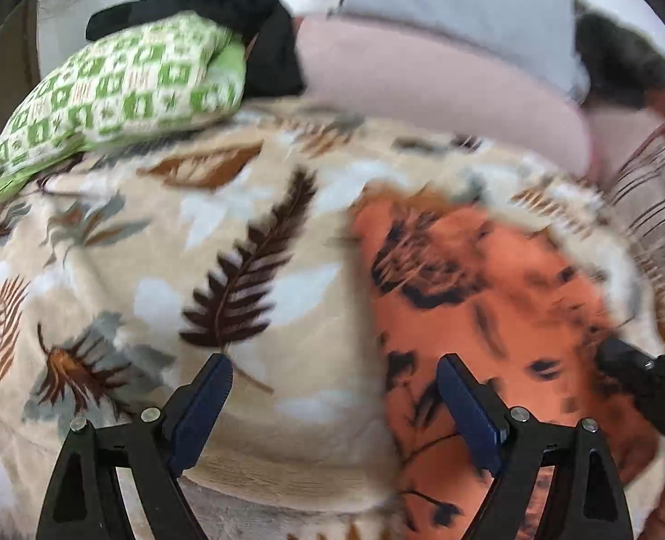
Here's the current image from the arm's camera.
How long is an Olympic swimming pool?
50 metres.

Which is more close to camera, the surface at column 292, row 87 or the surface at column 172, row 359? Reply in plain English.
The surface at column 172, row 359 is the nearer one.

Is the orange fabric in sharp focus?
No, it looks somewhat blurry.

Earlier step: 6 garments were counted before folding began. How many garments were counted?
6 garments were counted before folding began.

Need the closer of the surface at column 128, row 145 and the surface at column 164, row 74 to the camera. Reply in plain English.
Pretty sure it's the surface at column 164, row 74.

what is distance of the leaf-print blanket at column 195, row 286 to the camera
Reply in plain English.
Approximately 18.8 centimetres.

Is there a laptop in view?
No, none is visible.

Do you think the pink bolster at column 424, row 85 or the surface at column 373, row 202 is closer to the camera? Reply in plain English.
That would be the surface at column 373, row 202.

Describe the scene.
A beige blanket with brown and grey leaf prints covers most of the view, with an orange floral cloth lying on it. Pillows and other fabrics sit along the back, and dark gripper jaws reach in from the bottom.

